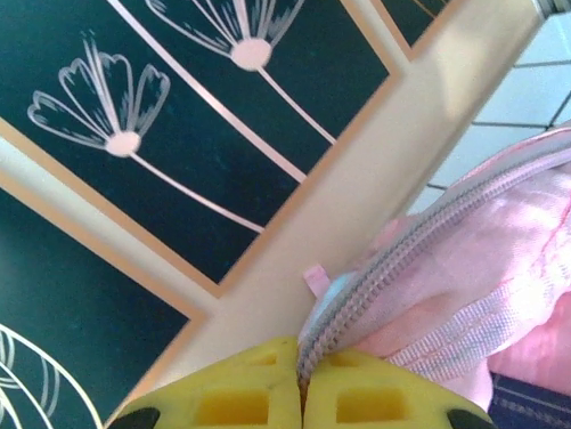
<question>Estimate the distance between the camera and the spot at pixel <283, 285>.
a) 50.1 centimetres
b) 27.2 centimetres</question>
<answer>a)</answer>
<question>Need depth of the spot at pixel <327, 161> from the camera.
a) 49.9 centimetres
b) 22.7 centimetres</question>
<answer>a)</answer>
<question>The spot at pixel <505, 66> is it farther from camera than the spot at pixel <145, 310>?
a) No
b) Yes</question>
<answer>b)</answer>
